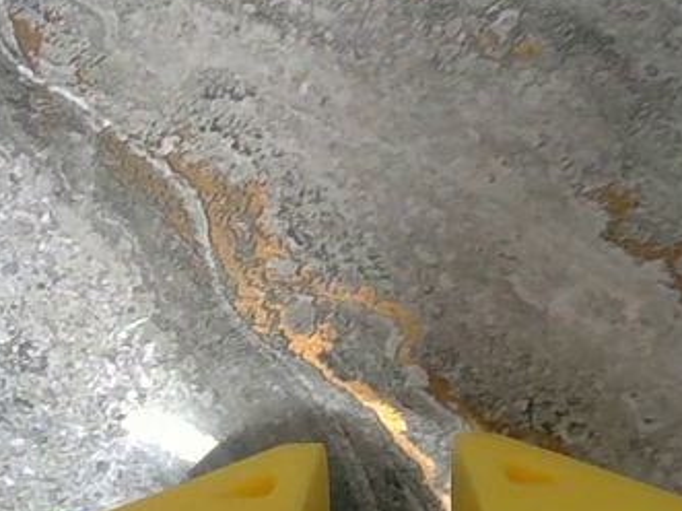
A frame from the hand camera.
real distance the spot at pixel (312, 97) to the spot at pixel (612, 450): 0.057 meters
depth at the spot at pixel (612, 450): 0.098 meters
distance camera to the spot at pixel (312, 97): 0.101 meters
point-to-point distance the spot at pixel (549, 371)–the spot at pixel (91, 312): 0.066 meters
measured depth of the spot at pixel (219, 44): 0.103 meters
